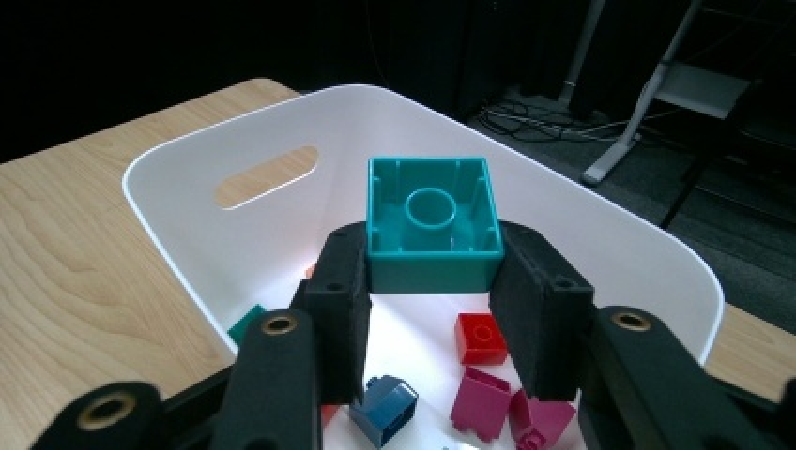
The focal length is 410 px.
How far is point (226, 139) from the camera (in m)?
0.248
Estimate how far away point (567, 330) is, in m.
0.072
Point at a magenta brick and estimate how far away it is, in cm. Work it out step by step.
Position in the image: (479, 411)
Edge pixels: (456, 396), (506, 414)
Size in pixels = sqrt((506 - 456)^2 + (414 - 396)^2) = 53 px
Actual size ≈ 3.1 cm
Depth = focal length * actual size / size in pixels = 410 * 3.1 / 53 = 24.0 cm
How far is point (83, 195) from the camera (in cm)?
40.7
